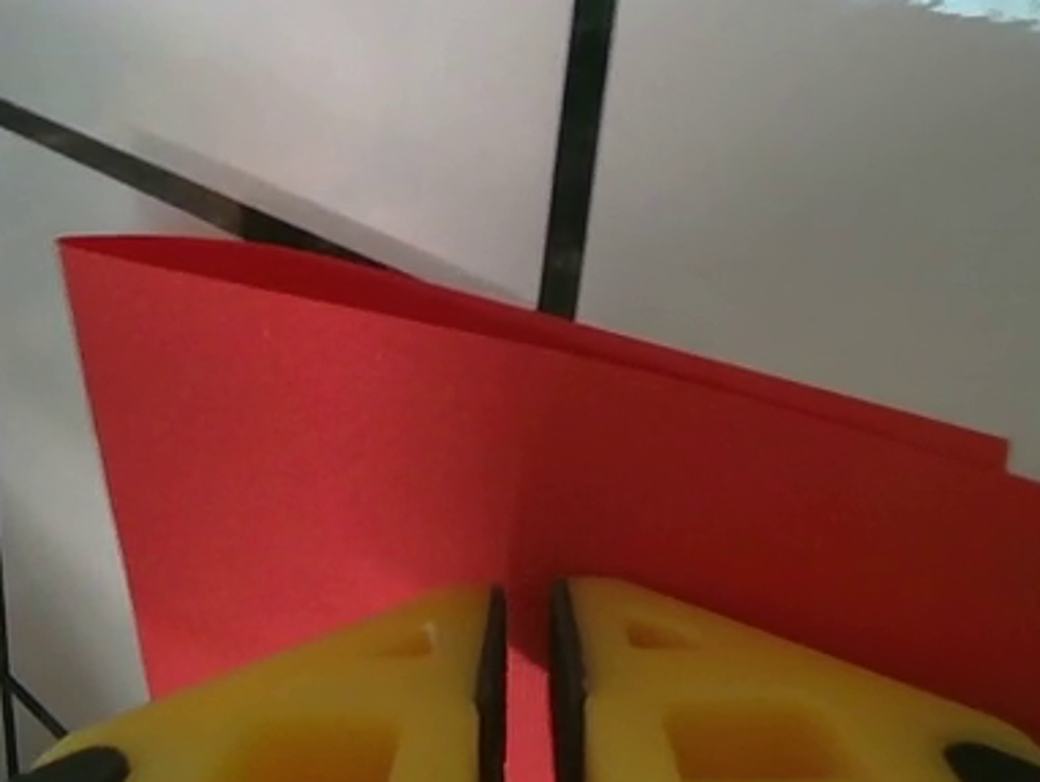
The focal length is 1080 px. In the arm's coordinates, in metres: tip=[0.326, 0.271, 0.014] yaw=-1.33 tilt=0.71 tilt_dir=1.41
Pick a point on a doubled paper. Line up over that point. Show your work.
Doubled paper: at (456, 448)
Where the gripper would land: (531, 637)
Error right in the picture ≈ -0.006 m
Error up in the picture ≈ 0.017 m
Picture right, in the arm's axes = (cos(yaw), sin(yaw)) = (cos(-1.33), sin(-1.33)) = (0.238, -0.971)
Picture up, in the arm's axes = (-sin(yaw), cos(yaw)) = (0.971, 0.238)
Move = error right · picture right + error up · picture up = -0.006 · (0.238, -0.971) + 0.017 · (0.971, 0.238) = (0.015, 0.010) m
Target = tip + move = (0.326, 0.271) + (0.015, 0.010) = (0.341, 0.281) m
Distance to move = √(0.015² + 0.010²) = 0.018 m
Lined up already (within 0.02 m)? 0.018 < 0.02, so yes
